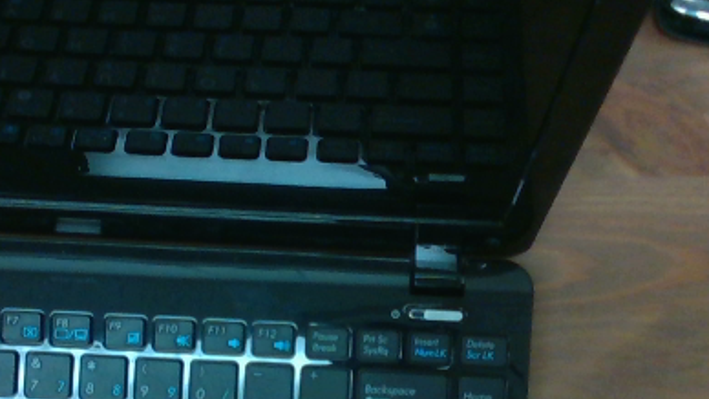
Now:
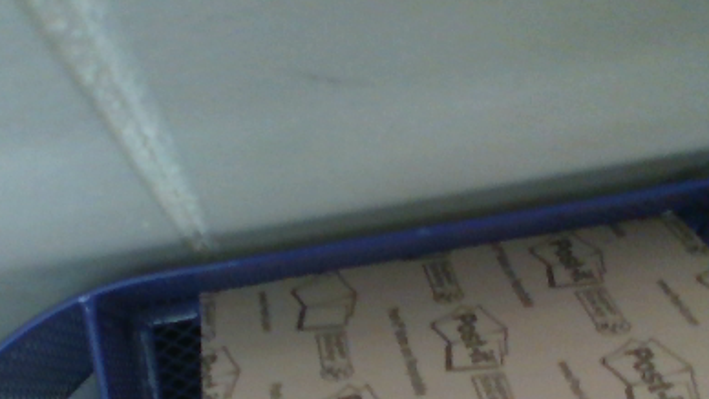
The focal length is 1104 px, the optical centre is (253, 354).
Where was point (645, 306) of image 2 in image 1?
out of view
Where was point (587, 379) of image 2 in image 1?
out of view
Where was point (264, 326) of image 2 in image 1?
out of view
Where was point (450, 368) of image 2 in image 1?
out of view
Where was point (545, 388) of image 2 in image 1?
out of view
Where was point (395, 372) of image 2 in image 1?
out of view
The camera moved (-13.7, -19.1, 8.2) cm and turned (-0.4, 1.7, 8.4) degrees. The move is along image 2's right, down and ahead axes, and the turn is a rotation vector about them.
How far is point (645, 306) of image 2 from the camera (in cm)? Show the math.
In image 1: out of view, so can't triangulate
Depth by eye ≈ 20.8 cm
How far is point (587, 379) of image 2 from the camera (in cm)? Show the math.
In image 1: out of view, so can't triangulate
Depth by eye ≈ 19.2 cm
